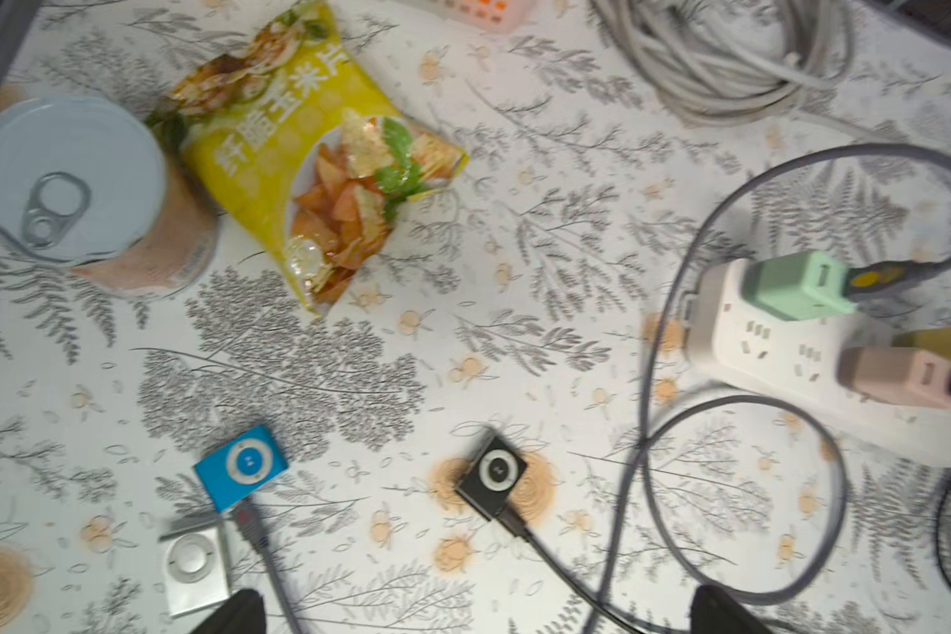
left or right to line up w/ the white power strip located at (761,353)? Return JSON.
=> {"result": "right"}
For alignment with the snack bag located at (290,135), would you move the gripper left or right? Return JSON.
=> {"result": "left"}
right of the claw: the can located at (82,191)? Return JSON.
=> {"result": false}
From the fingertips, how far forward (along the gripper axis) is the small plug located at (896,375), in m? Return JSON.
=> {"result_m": 0.17}
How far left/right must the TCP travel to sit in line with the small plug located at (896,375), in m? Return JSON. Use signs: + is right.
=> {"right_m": 0.26}
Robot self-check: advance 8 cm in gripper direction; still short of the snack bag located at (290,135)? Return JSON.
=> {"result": true}
